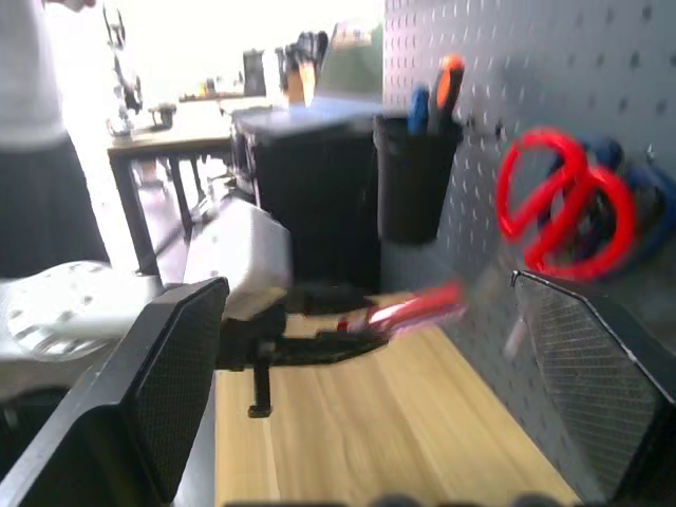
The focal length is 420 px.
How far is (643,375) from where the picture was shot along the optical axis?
0.206 ft

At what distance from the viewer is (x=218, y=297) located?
0.333 feet

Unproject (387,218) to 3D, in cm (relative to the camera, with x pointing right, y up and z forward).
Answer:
(5.1, 3.3, 39.7)

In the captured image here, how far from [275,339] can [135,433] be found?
19.8 centimetres

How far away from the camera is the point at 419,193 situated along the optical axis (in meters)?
0.373

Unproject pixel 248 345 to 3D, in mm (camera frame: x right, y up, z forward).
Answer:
(-52, -57, 253)

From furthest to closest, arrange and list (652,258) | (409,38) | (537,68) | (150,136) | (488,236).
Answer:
(150,136) > (409,38) > (488,236) > (537,68) > (652,258)

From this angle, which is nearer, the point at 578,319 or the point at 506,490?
the point at 578,319

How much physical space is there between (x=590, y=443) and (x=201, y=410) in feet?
0.248

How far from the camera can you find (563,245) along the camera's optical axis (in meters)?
0.268

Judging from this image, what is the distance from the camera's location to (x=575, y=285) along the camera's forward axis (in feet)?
0.279

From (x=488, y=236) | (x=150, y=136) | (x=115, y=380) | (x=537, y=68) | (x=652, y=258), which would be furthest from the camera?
(x=150, y=136)

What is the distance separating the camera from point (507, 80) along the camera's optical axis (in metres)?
0.334

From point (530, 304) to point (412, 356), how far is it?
40.4 centimetres

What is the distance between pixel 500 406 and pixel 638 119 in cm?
28.8

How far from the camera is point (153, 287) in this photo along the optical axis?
246 millimetres

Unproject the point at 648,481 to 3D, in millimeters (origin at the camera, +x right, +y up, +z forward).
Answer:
(49, -36, 65)

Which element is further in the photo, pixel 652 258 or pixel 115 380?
pixel 652 258

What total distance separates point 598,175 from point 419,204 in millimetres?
163

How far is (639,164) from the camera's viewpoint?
0.231 metres

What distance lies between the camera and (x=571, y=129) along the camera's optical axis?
276 mm

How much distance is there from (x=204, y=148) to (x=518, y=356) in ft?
3.550

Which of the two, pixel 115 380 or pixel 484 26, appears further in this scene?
pixel 484 26
